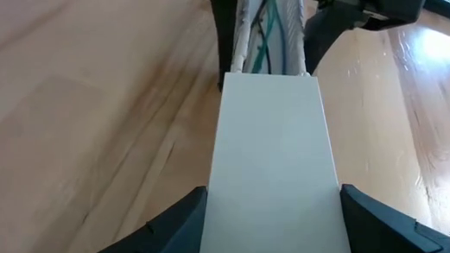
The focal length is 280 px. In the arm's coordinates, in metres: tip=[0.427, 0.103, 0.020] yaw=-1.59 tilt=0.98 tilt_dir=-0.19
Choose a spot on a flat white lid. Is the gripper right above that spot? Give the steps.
Flat white lid: pixel (272, 173)
Where the gripper would land: (282, 203)
Gap right in the image: about -0.007 m
Gap up in the image: about 0.007 m
Image right, in the arm's axes = (cos(yaw), sin(yaw)) = (cos(-1.59), sin(-1.59)) = (-0.019, -1.000)
Image up, in the arm's axes = (-sin(yaw), cos(yaw)) = (1.000, -0.019)
Move = gap right * image right + gap up * image up = -0.007 * (-0.019, -1.000) + 0.007 * (1.000, -0.019) = (0.007, 0.007) m
New position = tip + move = (0.427, 0.103) + (0.007, 0.007) = (0.434, 0.110) m
Distance to move = sqrt(0.007^2 + 0.007^2) = 0.010 m
Lined up (within 0.02 m)? 0.010 < 0.02, so yes
